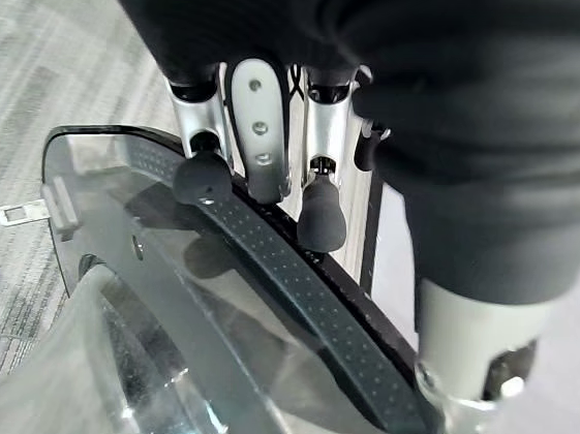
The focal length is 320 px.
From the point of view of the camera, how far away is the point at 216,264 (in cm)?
13.5

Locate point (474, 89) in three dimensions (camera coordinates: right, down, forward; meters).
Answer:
(0.025, -0.017, 0.043)

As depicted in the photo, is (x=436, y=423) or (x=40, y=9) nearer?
(x=436, y=423)

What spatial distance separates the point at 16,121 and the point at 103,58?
0.189 m

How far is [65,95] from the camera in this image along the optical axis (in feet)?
1.912

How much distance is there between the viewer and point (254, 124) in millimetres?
100

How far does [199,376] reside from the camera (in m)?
0.133

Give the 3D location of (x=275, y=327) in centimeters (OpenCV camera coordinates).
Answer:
(-0.5, 4.2, 12.0)

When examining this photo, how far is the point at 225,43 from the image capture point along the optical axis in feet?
0.260

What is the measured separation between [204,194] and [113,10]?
2.384 feet

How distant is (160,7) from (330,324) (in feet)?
0.325

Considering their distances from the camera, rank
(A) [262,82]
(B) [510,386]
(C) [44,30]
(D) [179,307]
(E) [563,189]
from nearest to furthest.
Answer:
1. (E) [563,189]
2. (B) [510,386]
3. (A) [262,82]
4. (D) [179,307]
5. (C) [44,30]

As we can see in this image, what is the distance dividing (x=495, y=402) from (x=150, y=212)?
149mm

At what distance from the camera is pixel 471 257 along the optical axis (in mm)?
53

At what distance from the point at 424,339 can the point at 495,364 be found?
14mm

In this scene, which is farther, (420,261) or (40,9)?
(40,9)

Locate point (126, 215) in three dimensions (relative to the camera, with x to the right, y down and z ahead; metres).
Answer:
(-0.080, 0.000, 0.167)

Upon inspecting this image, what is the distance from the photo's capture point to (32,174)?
0.536m

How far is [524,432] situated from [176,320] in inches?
29.43

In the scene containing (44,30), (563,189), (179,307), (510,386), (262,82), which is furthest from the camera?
(44,30)

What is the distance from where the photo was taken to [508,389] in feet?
0.209

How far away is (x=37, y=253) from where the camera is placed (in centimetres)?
52.1

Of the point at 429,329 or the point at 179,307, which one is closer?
the point at 429,329
